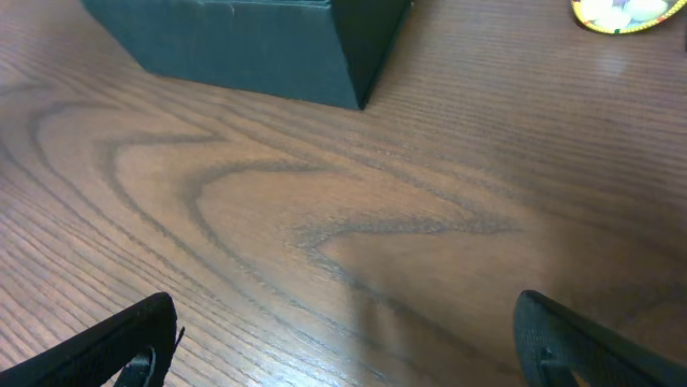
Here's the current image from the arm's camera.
What distance separates point (x=119, y=154) from the camera (meters)?
0.27
Is it more than 0.1m from the camera to point (x=342, y=63)?
Yes
Tell which is farther away: point (x=675, y=127) or point (x=659, y=262).
point (x=675, y=127)
What's the difference between how far point (x=294, y=90) is and how far point (x=525, y=115) is from the camera (meters)?
0.04
Is the separation between point (x=250, y=260) and the camera under 0.4m?
Yes
Straight-line distance, point (x=250, y=260) to point (x=342, y=63) (meters)?
0.12
Measure how far point (x=659, y=262) and point (x=525, y=115) are from each other. Give it in meters.
0.10
What is the Euclidean distance between point (x=294, y=90) and point (x=675, y=127) (meters)?
0.22
